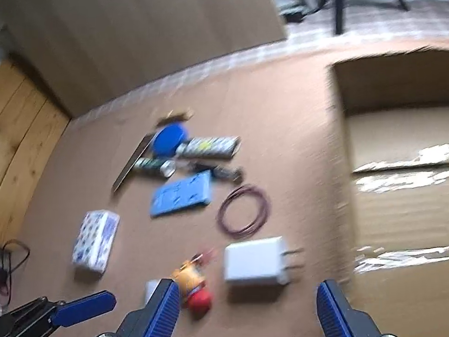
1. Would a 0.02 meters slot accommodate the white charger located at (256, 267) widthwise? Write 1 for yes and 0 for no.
0
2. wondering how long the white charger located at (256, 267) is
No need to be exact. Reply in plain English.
My estimate is 0.05 meters.
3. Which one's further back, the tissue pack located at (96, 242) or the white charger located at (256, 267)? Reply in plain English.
It's the tissue pack.
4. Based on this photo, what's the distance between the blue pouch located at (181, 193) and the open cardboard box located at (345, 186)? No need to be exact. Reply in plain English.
0.19 meters
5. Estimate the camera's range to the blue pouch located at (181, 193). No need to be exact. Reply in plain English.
I'd say 0.32 meters.
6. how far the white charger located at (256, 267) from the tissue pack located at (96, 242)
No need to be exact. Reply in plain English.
Somewhere around 0.22 meters.
